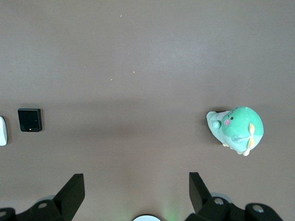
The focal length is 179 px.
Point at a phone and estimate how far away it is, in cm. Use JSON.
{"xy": [30, 120], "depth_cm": 62.6}
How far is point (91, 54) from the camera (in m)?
0.593
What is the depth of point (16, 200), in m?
0.717
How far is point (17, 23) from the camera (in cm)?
57.8
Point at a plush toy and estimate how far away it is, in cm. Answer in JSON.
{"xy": [235, 129], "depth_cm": 46.4}
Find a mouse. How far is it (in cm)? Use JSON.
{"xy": [2, 131], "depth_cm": 63.0}
